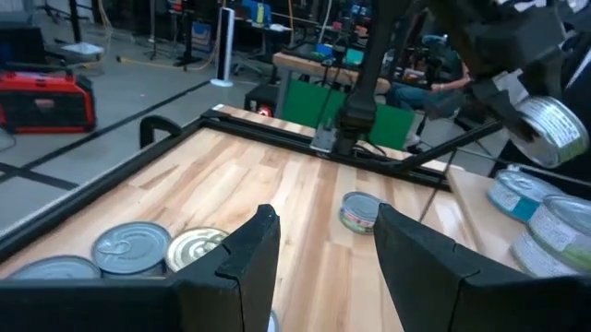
Move the end effector until it points at the gold can at (198, 240) — how far in each direction, sideways and vertical? No need to be exact. 5 inches to the left, 6 inches down
Quick one: fingertip distance to the blue-labelled tin at (130, 247)? No need to be exact. 13 inches
